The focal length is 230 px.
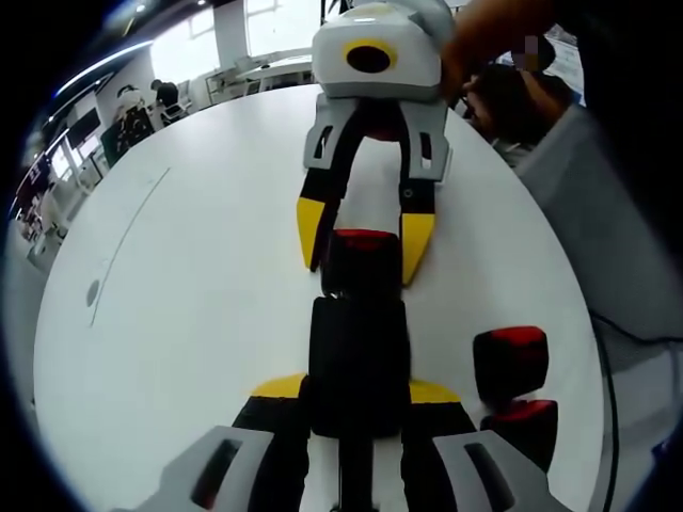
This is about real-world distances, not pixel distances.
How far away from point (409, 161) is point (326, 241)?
0.08m

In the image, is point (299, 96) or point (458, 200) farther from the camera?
point (299, 96)

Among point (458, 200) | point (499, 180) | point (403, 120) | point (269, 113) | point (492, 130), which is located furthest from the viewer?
point (492, 130)

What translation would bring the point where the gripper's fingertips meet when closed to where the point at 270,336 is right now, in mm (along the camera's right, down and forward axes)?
(-57, -17, 21)

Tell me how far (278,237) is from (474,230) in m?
0.17

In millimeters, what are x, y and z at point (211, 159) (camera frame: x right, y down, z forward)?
(-213, -171, 262)

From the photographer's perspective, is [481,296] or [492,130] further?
[492,130]

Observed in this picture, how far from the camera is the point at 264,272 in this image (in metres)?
0.16

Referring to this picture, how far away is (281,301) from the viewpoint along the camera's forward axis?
149mm

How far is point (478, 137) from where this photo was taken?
30.7 cm

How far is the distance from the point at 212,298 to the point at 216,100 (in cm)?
453.1

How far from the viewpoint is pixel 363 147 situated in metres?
0.26

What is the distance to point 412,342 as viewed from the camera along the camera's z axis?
0.14 meters

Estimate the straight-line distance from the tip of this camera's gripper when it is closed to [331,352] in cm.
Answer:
3.0

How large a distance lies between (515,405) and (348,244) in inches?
5.80

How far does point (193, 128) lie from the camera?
375mm

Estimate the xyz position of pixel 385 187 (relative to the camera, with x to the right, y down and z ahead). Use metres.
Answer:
(0.033, -0.084, 0.211)

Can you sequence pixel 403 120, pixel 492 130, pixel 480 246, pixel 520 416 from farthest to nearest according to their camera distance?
pixel 492 130
pixel 480 246
pixel 403 120
pixel 520 416

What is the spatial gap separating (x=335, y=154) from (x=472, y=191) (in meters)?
0.17

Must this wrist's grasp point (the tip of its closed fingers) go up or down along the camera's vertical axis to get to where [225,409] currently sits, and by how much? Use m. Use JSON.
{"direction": "down", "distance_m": 0.029}

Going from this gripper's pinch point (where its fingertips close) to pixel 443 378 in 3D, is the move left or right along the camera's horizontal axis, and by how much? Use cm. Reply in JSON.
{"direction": "right", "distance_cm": 5.3}

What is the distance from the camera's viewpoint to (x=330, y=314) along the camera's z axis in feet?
0.36

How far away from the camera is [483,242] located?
0.18 metres

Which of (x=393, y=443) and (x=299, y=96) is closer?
(x=393, y=443)

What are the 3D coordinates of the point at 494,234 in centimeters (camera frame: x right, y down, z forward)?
(13.6, -3.7, 18.4)

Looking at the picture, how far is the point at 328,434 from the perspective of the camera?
0.09m

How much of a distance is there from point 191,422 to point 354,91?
0.25 metres
